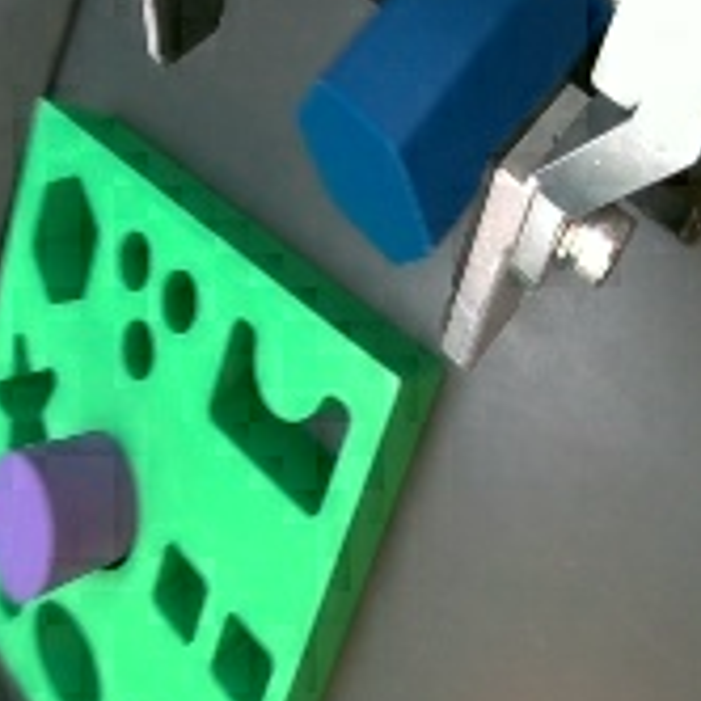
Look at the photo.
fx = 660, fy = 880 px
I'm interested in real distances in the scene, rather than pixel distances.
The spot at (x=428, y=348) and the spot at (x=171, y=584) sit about 15.1 centimeters from each other.
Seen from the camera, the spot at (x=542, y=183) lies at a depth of 10.5 centimeters.
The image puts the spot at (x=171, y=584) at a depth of 32.0 centimeters.
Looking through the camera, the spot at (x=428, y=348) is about 29.4 centimeters away.
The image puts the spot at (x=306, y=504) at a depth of 27.4 centimeters.
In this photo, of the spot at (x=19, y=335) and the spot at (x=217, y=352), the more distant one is the spot at (x=19, y=335).
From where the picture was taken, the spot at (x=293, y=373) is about 26.7 centimeters away.
